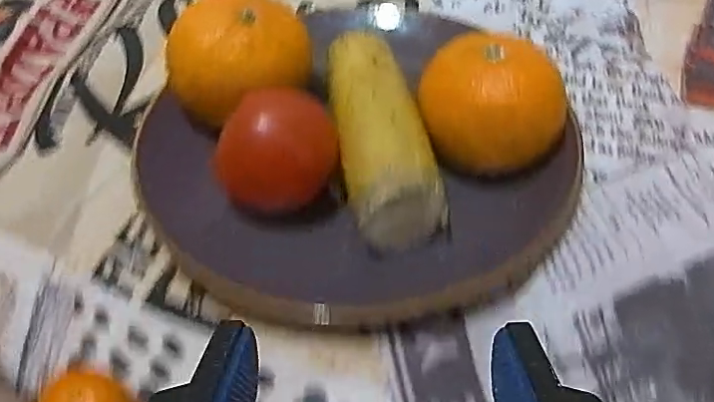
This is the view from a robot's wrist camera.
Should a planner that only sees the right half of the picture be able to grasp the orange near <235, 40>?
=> no
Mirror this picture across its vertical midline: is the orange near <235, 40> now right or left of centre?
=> right
